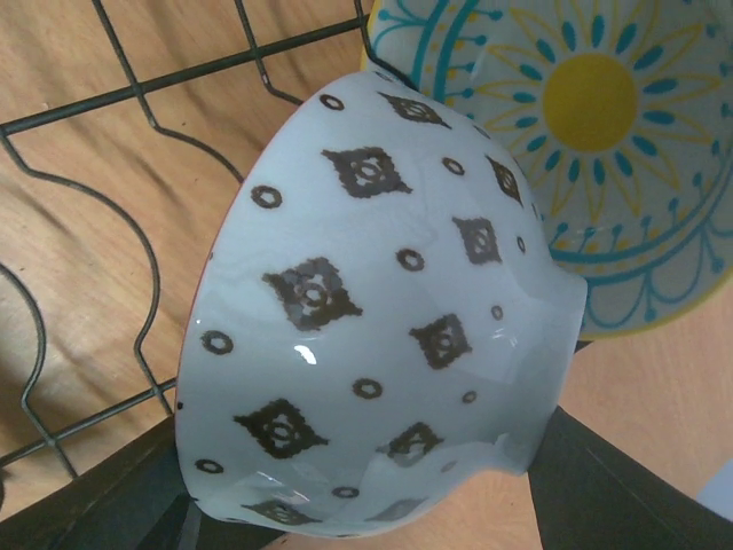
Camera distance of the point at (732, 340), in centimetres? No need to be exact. 38 cm
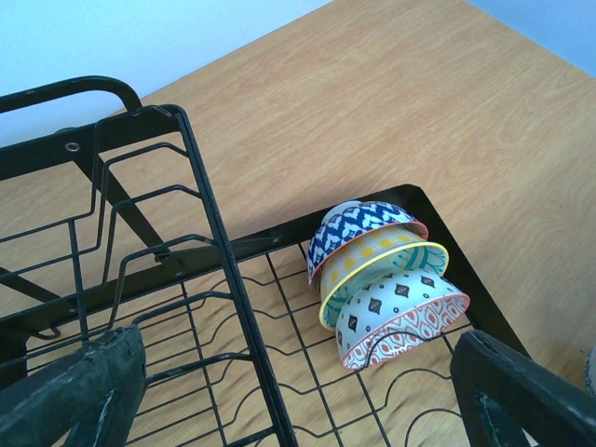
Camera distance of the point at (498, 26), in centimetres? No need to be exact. 59 cm
